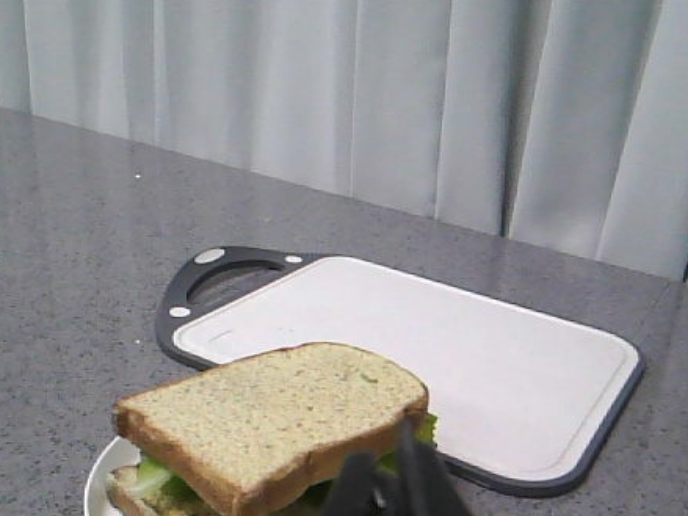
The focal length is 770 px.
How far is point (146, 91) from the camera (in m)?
1.05
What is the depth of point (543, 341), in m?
0.61
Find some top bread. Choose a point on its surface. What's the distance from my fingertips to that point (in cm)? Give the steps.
Where the fingertips would meet: pixel (397, 509), depth ~ 11.7 cm
Top bread: pixel (254, 428), depth ~ 36.7 cm
Forward = object depth - fingertip depth = 36.7 - 11.7 = 25.0 cm
Right of the fingertips ~ -6.1 cm
Down from the fingertips ~ 3.1 cm
Distance = sqrt(forward**2 + right**2 + down**2) = sqrt(25.0**2 + (-6.1)**2 + 3.1**2) = 25.9 cm
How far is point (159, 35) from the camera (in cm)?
100.2
